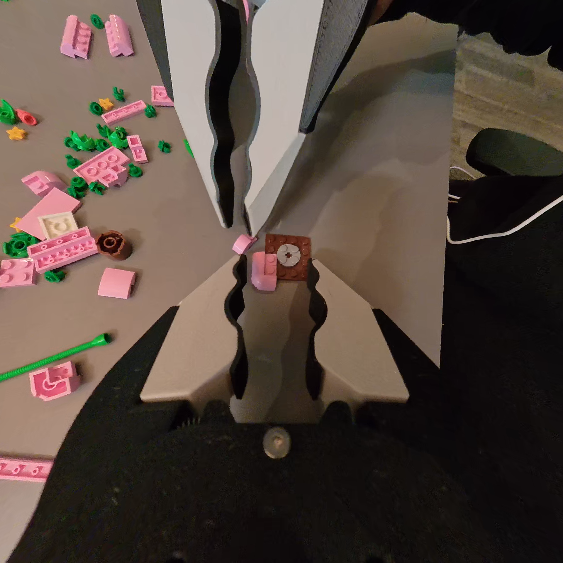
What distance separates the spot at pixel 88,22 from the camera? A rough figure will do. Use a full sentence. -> Seen from the camera, the spot at pixel 88,22 lies at a depth of 20 centimetres.
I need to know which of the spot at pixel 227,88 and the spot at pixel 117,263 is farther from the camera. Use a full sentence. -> As for the spot at pixel 227,88 and the spot at pixel 117,263, the farther away is the spot at pixel 117,263.
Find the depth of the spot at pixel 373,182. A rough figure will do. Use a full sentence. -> The range from the camera to the spot at pixel 373,182 is 20 centimetres.
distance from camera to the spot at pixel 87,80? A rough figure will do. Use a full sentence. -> The spot at pixel 87,80 lies at roughly 18 centimetres from the camera.
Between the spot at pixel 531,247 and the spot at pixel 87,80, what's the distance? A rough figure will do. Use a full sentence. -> The real-world distance between the spot at pixel 531,247 and the spot at pixel 87,80 is approximately 33 centimetres.
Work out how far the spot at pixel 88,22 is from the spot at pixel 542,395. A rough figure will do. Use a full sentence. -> The Euclidean distance from the spot at pixel 88,22 to the spot at pixel 542,395 measures 42 centimetres.
